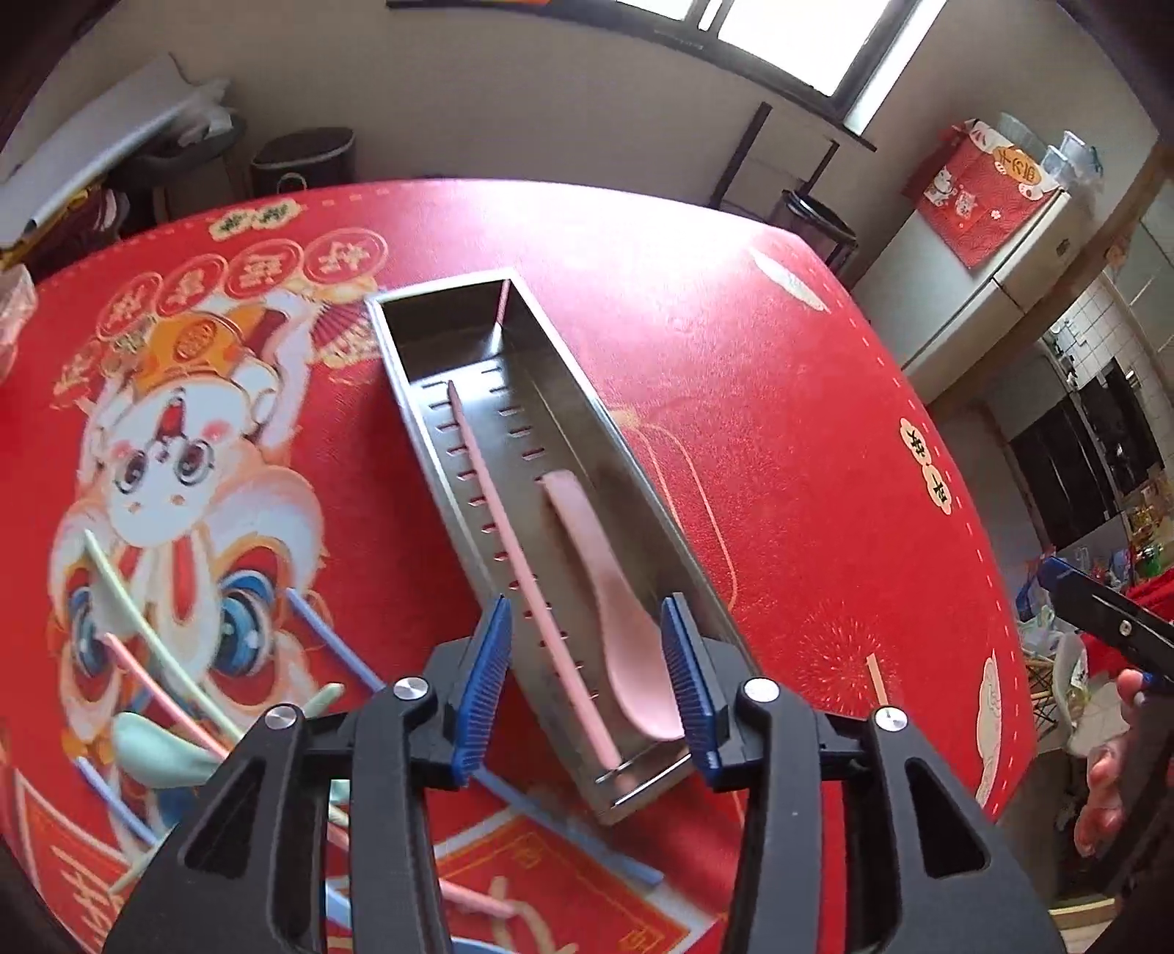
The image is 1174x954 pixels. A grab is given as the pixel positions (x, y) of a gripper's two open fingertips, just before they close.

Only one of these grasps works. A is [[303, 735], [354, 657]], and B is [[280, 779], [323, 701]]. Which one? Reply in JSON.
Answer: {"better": "A", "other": "finger_hits_object"}

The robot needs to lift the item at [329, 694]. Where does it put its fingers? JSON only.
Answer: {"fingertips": [[310, 672], [350, 725]]}

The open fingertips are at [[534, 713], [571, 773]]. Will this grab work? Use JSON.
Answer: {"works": false, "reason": "too_narrow"}

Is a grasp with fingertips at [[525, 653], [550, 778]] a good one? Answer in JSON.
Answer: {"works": false, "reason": "finger_hits_object"}

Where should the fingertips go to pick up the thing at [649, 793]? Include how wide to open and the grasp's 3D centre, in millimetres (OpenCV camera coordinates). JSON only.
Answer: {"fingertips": [[519, 760], [585, 727]], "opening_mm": 32, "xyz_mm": [-13, 109, 171]}

